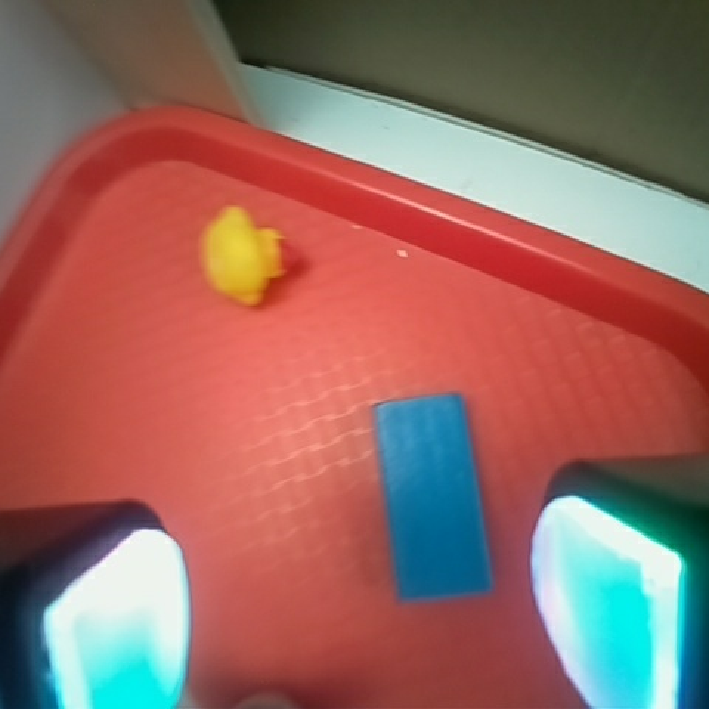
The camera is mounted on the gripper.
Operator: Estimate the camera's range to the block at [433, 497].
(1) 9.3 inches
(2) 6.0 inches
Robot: 2
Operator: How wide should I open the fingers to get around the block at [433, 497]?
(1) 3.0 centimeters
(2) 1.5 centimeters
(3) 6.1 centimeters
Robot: 1
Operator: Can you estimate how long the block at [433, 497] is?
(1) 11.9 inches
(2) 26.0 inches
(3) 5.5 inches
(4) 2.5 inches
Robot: 4
